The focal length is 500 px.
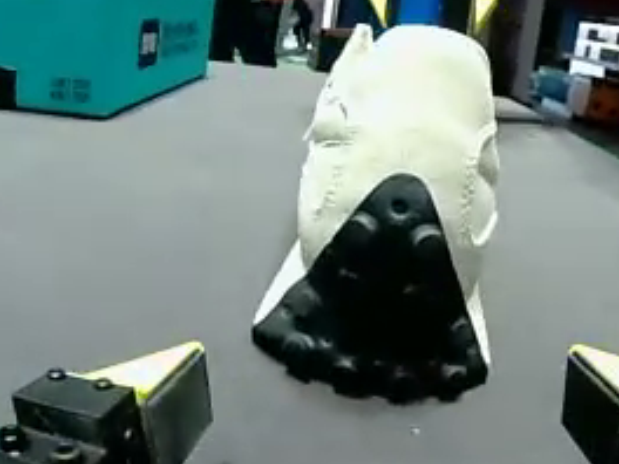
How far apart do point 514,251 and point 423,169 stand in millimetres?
172

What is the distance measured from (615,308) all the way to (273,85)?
654 mm

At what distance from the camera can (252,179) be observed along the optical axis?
36.5 centimetres

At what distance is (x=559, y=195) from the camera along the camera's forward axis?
39.5cm

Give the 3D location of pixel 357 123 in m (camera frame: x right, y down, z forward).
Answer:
(0.014, -0.034, 0.150)

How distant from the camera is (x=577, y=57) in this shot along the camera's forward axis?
17.051 feet

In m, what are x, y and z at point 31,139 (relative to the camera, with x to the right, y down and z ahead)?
(-0.259, -0.074, 0.399)

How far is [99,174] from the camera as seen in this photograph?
1.127 ft

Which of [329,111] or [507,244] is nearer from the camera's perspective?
[329,111]

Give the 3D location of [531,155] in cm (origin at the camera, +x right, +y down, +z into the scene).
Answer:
(25.4, -8.6, 52.7)

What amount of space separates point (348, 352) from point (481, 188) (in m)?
0.07

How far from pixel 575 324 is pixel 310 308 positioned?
5.27 inches

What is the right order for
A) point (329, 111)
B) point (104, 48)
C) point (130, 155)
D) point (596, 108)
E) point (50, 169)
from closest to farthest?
point (329, 111) < point (50, 169) < point (130, 155) < point (104, 48) < point (596, 108)

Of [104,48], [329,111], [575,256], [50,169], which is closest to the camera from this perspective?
[329,111]

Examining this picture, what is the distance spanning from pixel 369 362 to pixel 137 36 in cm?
47.7

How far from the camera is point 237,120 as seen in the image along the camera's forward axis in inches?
20.88

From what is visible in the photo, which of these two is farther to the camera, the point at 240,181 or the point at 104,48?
the point at 104,48

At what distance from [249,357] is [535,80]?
21.397 ft

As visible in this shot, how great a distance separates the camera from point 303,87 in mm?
795

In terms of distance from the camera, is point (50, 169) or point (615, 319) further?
point (50, 169)

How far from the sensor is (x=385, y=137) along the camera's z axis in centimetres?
14.4

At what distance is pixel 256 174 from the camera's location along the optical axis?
37.9 centimetres

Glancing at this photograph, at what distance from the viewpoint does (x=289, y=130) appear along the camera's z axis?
1.687ft
